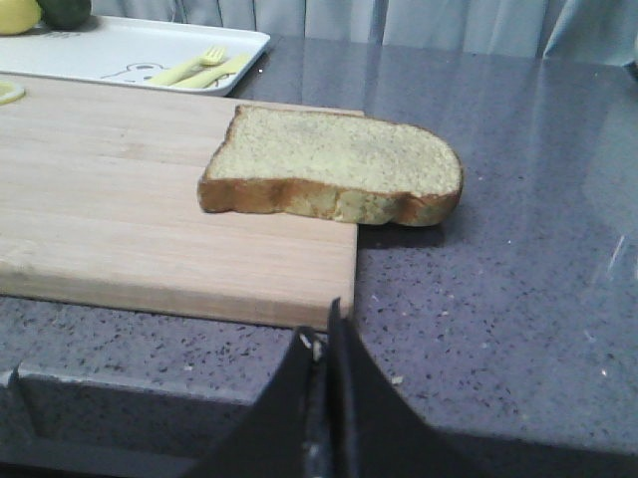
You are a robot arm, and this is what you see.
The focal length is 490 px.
### wrist view, how much up or down to line the jaws with the bread (centimetres)?
Up 0.6 centimetres

### How far do the fingertips need to slide left or right to match up with the bread (centimetres)?
Right 1.4 centimetres

### How far in front of the end effector tip, along its axis, is the bread (centimetres)?
16.8 centimetres

